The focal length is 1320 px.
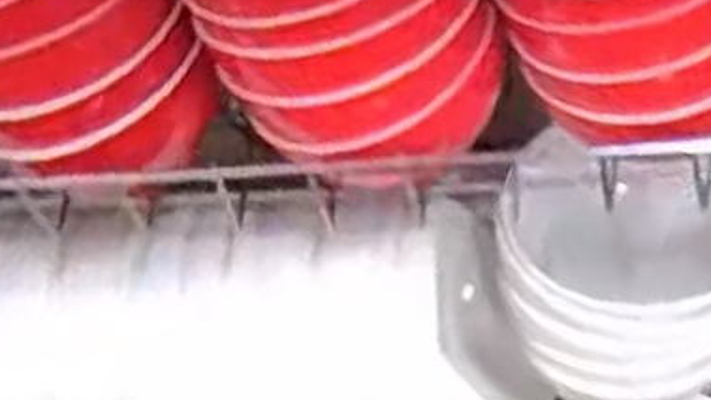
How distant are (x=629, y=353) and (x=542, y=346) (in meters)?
0.04

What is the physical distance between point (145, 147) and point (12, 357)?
14.6 centimetres

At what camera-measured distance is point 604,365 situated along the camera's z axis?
1.973 ft

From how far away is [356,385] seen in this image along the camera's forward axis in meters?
0.60

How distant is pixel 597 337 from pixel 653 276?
5.7 centimetres

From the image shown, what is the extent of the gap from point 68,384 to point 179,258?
81 millimetres

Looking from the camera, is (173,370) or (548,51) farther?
(173,370)

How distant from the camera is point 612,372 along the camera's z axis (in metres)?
0.60

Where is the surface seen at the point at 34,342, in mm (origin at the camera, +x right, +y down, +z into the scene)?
(-147, 66, 618)

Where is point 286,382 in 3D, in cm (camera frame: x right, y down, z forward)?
(-3.1, 8.4, 60.9)

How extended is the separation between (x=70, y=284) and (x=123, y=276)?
0.079ft

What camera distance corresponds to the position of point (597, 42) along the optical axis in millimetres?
499

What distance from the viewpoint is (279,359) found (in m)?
0.61

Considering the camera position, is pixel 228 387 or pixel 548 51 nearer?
pixel 548 51

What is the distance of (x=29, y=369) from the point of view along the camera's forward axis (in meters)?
0.62

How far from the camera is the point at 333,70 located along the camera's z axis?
1.660 ft

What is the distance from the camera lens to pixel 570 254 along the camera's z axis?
0.63 metres

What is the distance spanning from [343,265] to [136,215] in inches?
3.89

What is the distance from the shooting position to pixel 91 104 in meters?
0.51

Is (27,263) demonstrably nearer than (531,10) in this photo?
No

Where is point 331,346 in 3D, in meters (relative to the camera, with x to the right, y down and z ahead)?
(-0.011, 0.067, 0.603)
